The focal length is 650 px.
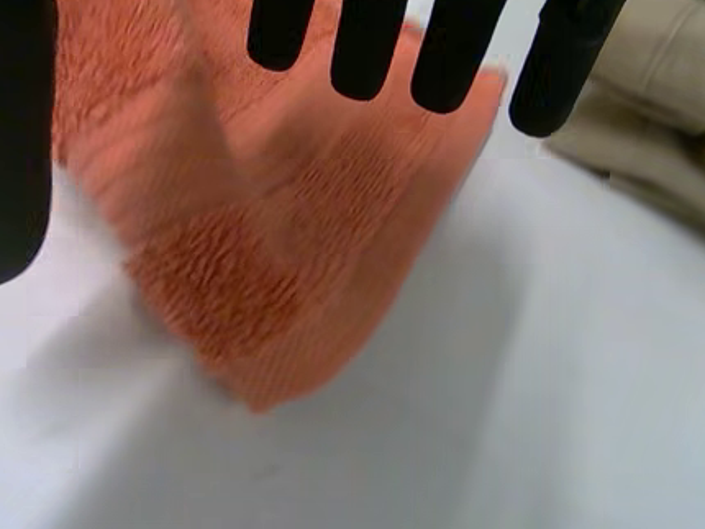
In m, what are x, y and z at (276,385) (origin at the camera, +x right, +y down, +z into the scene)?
(-0.020, 0.032, 0.172)

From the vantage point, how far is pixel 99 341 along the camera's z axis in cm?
16.9

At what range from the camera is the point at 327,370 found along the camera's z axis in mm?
178

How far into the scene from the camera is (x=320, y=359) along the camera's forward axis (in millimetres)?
178

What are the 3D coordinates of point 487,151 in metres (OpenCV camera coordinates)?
(0.048, -0.041, 0.238)

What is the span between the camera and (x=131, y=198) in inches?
6.81

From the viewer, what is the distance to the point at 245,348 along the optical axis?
17.0 centimetres

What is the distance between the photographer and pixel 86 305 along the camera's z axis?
0.172 metres

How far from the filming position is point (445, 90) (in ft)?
0.520

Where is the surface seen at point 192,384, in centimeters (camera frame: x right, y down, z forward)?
(-4.3, 3.2, 17.1)

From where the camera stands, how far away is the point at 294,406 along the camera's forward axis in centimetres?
17.6

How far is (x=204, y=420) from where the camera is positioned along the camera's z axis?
0.168m
